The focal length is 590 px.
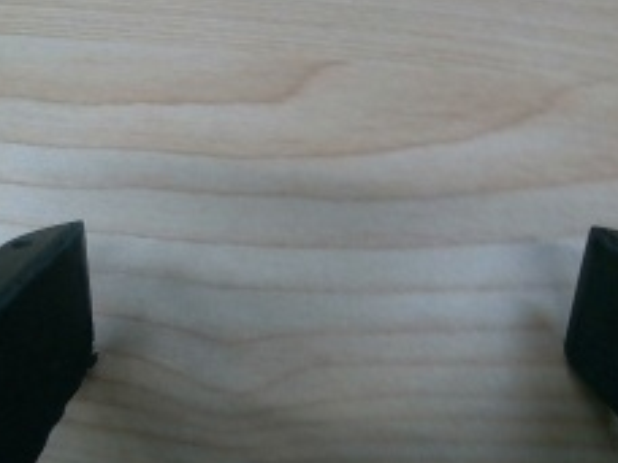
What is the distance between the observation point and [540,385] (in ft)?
0.33

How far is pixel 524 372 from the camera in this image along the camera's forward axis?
10.3 cm

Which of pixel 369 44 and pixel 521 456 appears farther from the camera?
pixel 369 44

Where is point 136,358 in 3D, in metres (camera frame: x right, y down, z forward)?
(-0.030, 0.022, 0.101)

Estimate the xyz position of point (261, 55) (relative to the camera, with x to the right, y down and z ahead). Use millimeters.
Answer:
(-11, -40, 134)

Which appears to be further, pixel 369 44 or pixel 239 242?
pixel 369 44

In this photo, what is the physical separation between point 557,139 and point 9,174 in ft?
0.37

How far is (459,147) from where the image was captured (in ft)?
0.41

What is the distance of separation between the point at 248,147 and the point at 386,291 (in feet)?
0.14

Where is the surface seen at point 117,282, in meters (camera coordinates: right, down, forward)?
(-0.036, 0.010, 0.107)

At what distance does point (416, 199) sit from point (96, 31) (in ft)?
0.28

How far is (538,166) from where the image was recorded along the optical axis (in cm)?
12.2

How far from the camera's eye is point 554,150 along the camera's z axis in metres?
0.12

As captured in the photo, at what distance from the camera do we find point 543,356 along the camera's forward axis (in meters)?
0.10

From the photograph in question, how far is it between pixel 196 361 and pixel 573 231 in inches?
2.94

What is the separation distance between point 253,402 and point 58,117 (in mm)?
75

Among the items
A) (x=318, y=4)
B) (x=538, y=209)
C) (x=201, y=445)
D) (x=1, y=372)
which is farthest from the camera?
(x=318, y=4)

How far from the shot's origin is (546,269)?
0.366ft

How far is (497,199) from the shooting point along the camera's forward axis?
11.8cm

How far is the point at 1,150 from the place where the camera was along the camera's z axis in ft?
0.40

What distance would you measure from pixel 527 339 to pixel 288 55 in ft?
0.26

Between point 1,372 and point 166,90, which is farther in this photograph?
point 166,90

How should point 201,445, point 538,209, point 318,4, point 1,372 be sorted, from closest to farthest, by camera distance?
point 1,372, point 201,445, point 538,209, point 318,4
